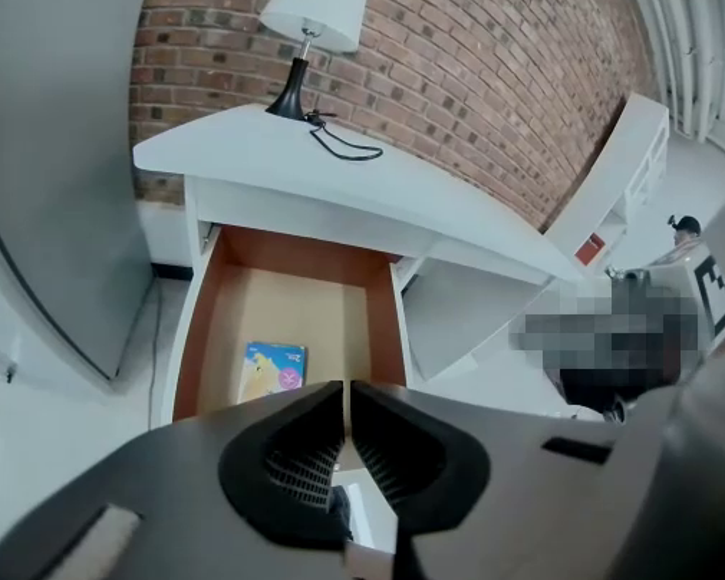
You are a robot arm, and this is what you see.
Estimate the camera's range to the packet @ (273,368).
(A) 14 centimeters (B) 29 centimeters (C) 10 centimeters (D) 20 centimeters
(B)
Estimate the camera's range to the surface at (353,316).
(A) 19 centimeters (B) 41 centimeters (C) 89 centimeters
(B)
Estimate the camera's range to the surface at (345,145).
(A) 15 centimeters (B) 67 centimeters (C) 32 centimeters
(C)
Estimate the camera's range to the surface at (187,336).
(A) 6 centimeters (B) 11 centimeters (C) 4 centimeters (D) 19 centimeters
(D)
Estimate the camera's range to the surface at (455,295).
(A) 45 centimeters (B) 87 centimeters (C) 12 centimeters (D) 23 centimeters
(B)
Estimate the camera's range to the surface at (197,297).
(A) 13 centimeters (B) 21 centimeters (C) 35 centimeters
(B)
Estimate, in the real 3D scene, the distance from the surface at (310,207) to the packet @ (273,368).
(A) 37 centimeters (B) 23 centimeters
(B)
